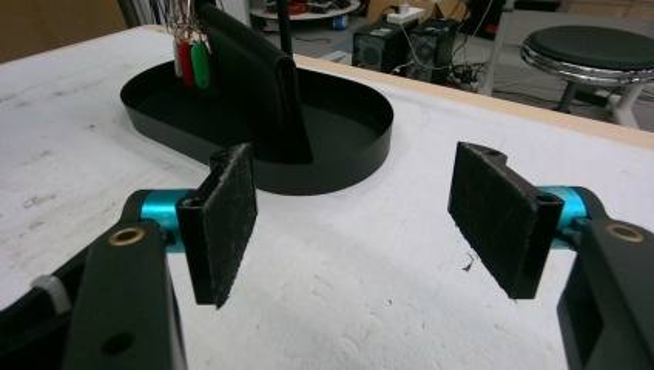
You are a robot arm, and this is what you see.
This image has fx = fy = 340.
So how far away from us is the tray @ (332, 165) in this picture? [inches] 9.5 in
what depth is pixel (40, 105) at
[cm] 38.9 cm
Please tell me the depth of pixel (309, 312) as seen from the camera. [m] 0.183 m
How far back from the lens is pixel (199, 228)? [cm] 7.7 cm
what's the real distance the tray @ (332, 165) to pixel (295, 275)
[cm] 8.2 cm
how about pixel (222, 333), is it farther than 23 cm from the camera no
